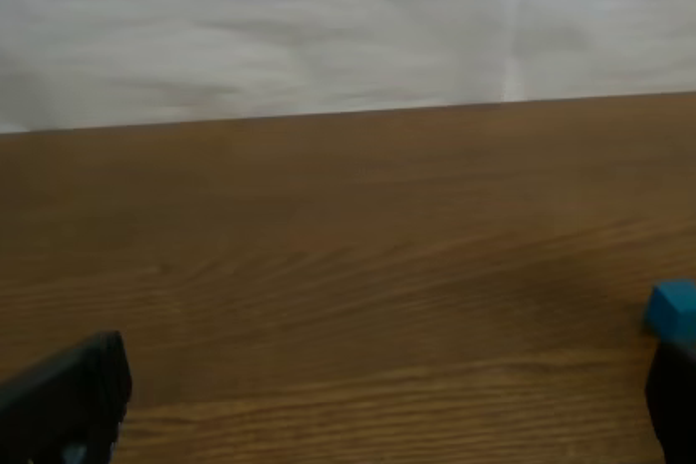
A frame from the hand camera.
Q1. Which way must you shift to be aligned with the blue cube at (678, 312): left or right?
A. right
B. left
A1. A

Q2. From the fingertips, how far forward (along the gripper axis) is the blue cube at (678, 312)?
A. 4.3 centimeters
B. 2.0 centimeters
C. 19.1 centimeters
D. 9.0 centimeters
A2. C

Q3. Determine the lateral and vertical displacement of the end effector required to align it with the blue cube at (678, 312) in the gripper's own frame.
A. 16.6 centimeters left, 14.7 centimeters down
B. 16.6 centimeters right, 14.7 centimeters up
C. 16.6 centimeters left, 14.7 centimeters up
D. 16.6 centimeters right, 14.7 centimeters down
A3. D

